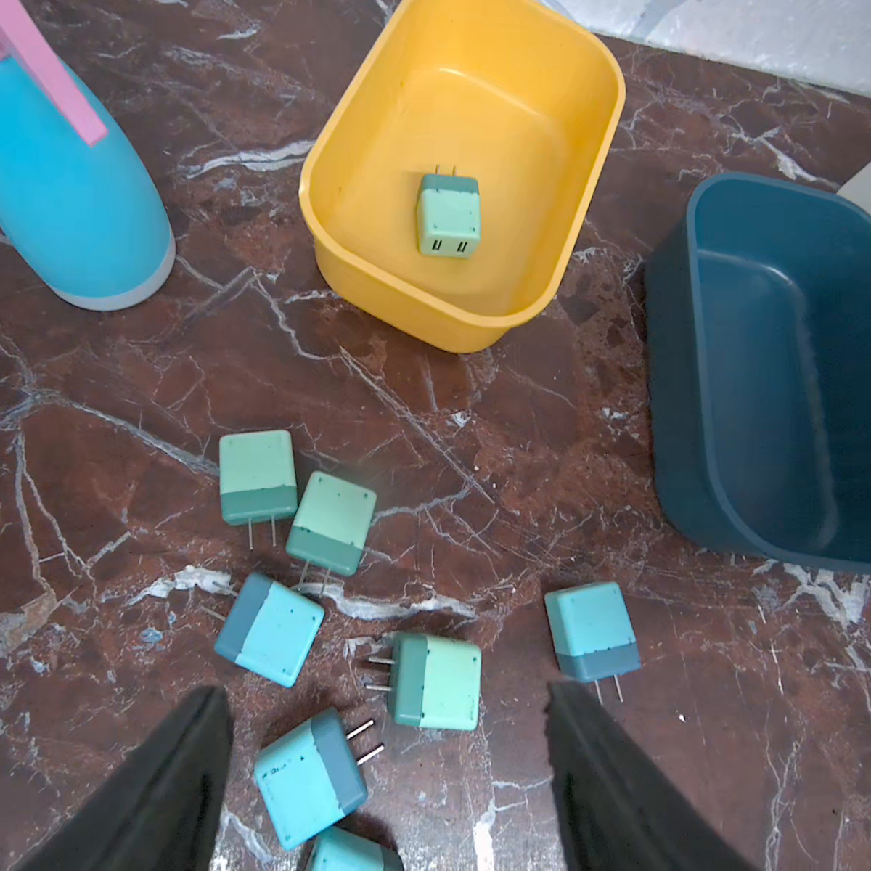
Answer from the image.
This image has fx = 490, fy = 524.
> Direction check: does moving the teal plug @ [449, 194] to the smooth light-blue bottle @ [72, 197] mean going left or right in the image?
Left
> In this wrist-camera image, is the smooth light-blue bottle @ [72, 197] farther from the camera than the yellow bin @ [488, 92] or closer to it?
Closer
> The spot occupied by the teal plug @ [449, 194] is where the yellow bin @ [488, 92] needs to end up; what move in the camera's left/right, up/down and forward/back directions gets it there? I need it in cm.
Left: 3.9 centimeters, down: 10.6 centimeters, back: 6.1 centimeters
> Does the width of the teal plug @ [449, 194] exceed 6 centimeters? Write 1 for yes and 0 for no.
0
